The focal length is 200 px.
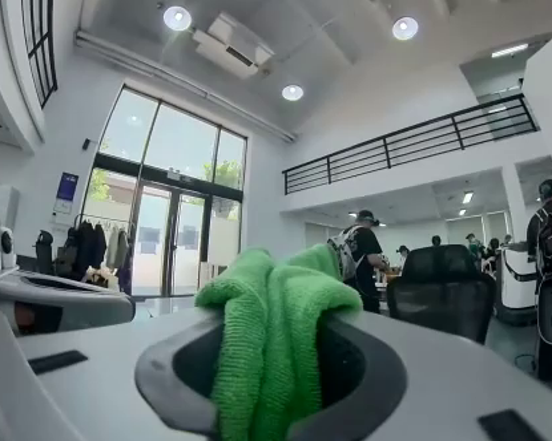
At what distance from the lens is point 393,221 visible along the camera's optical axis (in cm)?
542.8

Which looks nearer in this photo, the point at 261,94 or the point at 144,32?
the point at 144,32

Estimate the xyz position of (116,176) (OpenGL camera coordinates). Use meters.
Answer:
(-3.093, 0.797, -3.233)

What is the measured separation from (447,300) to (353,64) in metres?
5.948

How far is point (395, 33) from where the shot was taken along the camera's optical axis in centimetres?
251.2

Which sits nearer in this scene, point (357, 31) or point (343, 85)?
point (357, 31)

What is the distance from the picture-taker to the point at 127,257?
3.036 metres

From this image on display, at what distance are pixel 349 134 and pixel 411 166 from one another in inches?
70.44

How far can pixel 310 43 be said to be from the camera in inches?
145.81

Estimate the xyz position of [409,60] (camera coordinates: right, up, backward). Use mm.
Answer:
(3190, 3729, -3366)

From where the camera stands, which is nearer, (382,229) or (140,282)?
(140,282)

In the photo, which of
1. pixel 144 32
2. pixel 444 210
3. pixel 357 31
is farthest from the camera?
pixel 444 210

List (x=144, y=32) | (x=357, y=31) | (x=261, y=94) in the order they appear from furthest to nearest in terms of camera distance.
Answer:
(x=261, y=94) > (x=357, y=31) > (x=144, y=32)

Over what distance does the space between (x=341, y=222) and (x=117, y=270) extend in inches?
242.17

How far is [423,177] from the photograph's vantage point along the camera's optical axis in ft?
10.455

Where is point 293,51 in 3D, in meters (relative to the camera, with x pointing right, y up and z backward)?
(0.425, 4.148, -3.939)

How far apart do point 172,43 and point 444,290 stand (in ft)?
18.315

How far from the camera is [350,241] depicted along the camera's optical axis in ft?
5.668

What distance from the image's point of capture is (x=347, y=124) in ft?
14.964

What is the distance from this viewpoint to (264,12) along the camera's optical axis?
2991 mm

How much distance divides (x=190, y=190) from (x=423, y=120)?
521.6 cm

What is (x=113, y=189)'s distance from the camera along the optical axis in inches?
125.77

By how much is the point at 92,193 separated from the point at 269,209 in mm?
4079
